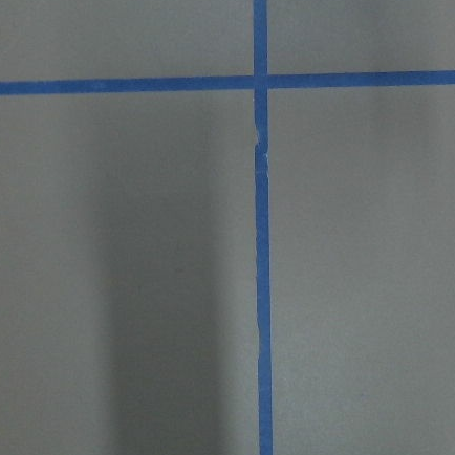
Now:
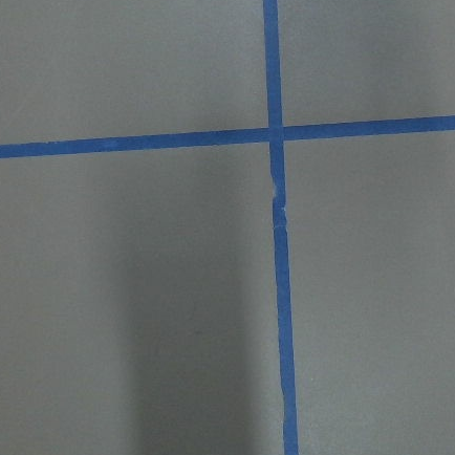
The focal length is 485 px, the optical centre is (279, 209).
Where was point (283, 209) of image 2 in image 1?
[265, 155]
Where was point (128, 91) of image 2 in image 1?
[117, 34]
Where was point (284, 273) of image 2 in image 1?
[264, 217]
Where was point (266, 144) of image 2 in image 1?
[251, 91]
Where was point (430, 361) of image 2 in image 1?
[398, 303]
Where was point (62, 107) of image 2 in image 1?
[51, 47]
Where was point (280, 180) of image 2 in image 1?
[263, 127]
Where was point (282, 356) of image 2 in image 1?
[259, 296]
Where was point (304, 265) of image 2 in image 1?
[283, 210]
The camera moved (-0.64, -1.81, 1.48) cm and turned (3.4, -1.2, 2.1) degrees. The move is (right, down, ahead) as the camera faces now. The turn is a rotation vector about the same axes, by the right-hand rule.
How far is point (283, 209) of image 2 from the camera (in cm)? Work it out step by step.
Match in image 1: (265, 155)
Lens distortion: small
Without the rotation = (265, 155) rotated by (-3.4, 1.2, -2.1) degrees = (274, 184)
Disparity in y = 184 - 209 = -25 px
Pixels from centre = 184 - 209 = -25 px
Depth = (focal length · move down - pixels from centre · move ahead) / disparity = (485 · (-1.81) - (-25) · 1.48) / (-25) = (-877.85 - (-37)) / (-25) = -840.85 / (-25) = 33.6 cm
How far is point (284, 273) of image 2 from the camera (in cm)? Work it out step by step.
Match in image 1: (264, 217)
Lens distortion: small
Without the rotation = (264, 217) rotated by (-3.4, 1.2, -2.1) degrees = (275, 246)
Disparity in y = 246 - 273 = -27 px
Pixels from centre = 246 - 209 = 37 px
Depth = (focal length · move down - pixels from centre · move ahead) / disparity = (485 · (-1.81) - 37 · 1.48) / (-27) = (-877.85 - 54.76) / (-27) = -932.61 / (-27) = 34.5 cm
